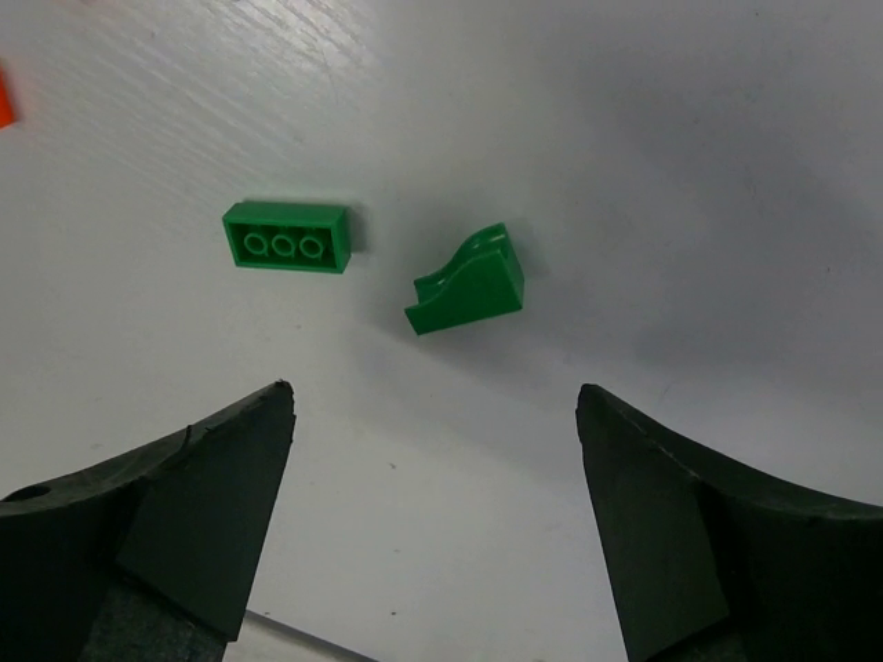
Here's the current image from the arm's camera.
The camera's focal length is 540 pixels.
Please say distance from gripper finger tip until the flat brick seen at [286, 237]. No need to be exact. 58 mm
Moving forward 40 mm along where it's aimed, does the hand stay short of the sloped green lego seen at [469, 283]? (yes/no) No
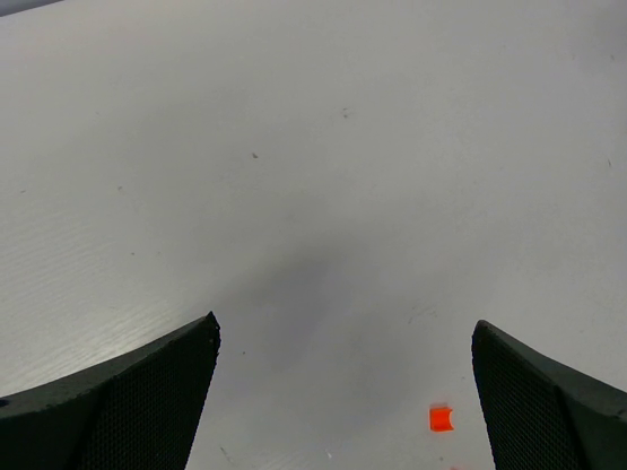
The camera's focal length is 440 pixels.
Please say distance from gripper finger tip until the orange bricks seen at [441, 418]. No need to be exact. 227 mm
